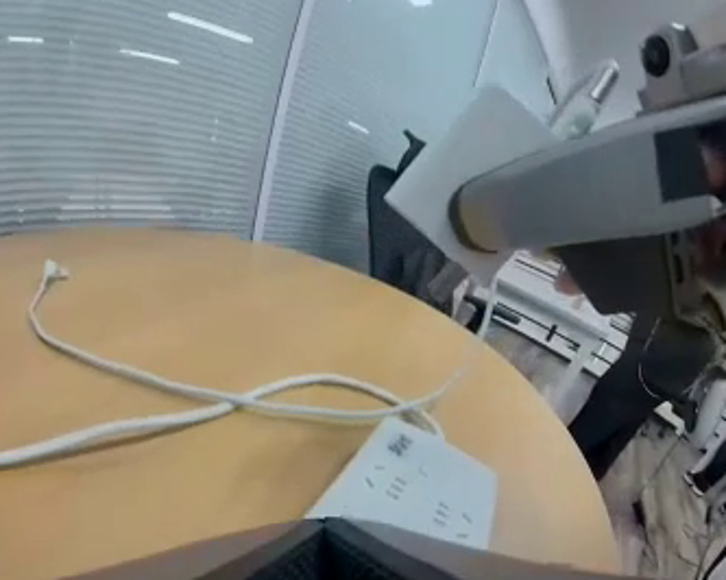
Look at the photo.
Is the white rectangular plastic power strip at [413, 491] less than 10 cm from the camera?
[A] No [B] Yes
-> A
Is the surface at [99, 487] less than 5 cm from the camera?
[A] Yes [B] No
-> B
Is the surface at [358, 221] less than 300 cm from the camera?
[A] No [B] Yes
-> B
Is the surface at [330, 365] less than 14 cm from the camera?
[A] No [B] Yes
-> A
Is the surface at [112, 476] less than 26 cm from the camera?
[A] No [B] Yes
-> B
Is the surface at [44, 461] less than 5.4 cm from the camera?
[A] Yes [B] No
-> B
